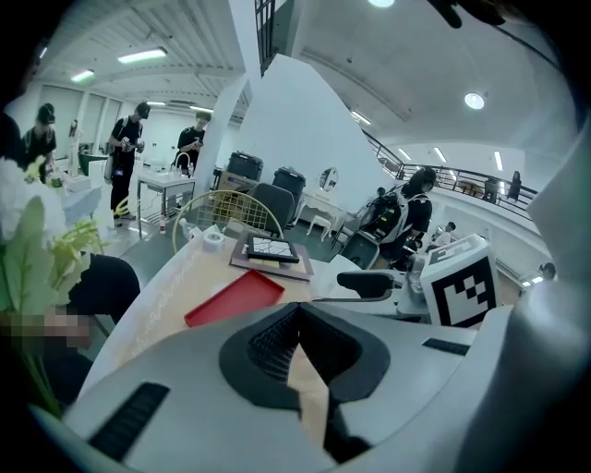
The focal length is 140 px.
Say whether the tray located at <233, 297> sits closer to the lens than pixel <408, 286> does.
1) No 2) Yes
1)

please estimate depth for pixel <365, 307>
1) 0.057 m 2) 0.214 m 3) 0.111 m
3)

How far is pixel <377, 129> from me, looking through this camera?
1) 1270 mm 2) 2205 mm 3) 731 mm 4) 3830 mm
4)

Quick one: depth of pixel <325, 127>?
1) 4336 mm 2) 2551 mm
2)

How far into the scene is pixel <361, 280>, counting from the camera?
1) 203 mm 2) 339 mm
1)

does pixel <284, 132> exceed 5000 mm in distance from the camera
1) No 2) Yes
1)

